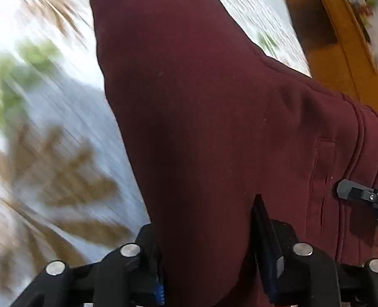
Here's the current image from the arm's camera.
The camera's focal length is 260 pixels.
Tell me which of point <152, 111> and point <31, 58> sits nearer to the lens. Format: JSON -> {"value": "point <152, 111>"}
Tell me which of point <175, 198> and point <26, 131> sits nearer to the lens. Format: JSON -> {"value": "point <175, 198>"}
Tell me which of point <2, 127> and point <250, 263> sits nearer to the lens. Format: JSON -> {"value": "point <250, 263>"}
Need depth of point <12, 48> from the camera. Give it in inches. Format: JSON -> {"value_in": 6.4}
Distance of point <152, 111> relative to point <175, 198>? Give it in inches. Format: JSON -> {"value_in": 1.3}
